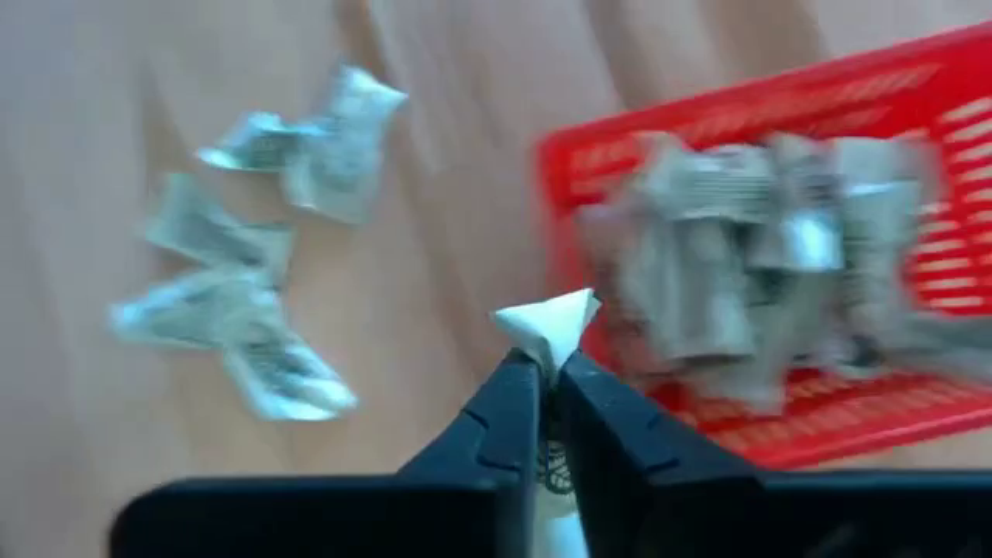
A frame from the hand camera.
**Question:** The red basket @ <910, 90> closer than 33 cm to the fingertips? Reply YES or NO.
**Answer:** YES

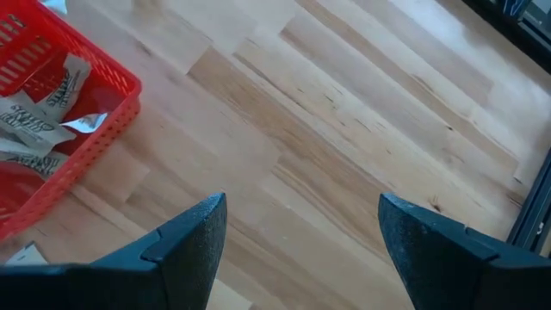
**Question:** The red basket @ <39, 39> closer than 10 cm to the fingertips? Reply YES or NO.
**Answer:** NO

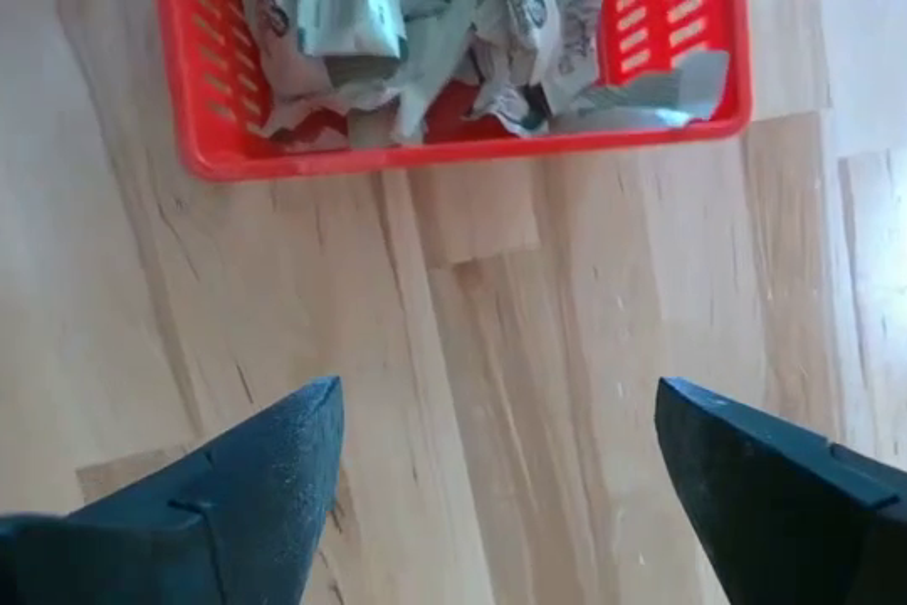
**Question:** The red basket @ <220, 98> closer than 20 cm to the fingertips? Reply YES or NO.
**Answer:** YES

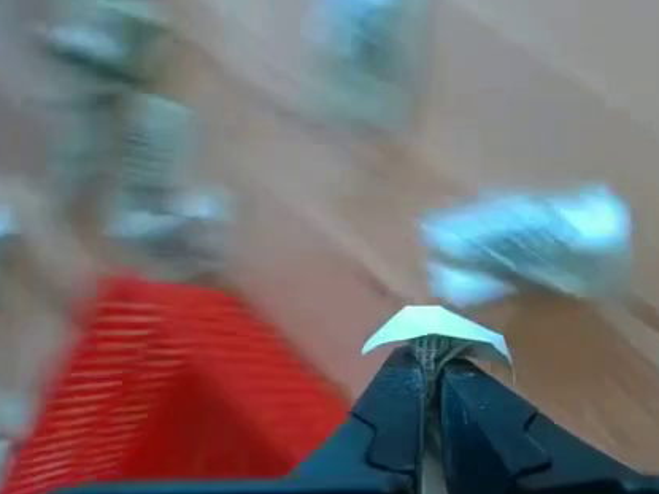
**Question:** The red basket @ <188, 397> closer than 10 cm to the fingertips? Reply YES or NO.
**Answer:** NO

